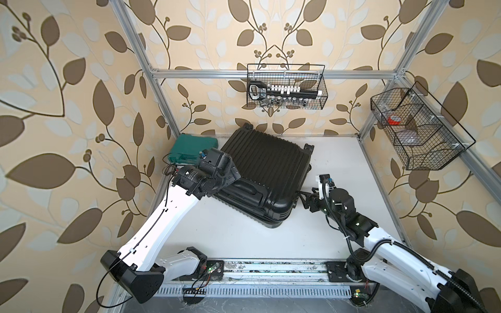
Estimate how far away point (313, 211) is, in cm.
72.4
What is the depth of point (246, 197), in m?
0.752
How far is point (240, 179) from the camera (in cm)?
66.1
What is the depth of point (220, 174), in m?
0.563
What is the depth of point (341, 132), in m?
1.254
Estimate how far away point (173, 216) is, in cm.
42.9
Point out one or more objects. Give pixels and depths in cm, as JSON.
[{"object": "black socket tool set", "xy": [267, 95], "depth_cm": 88.6}]
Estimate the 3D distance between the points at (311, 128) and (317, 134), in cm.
7.3
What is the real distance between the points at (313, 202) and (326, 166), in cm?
43.4
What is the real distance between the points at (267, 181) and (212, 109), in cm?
58.1
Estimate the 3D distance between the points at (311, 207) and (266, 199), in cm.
16.9
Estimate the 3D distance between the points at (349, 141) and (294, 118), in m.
0.387
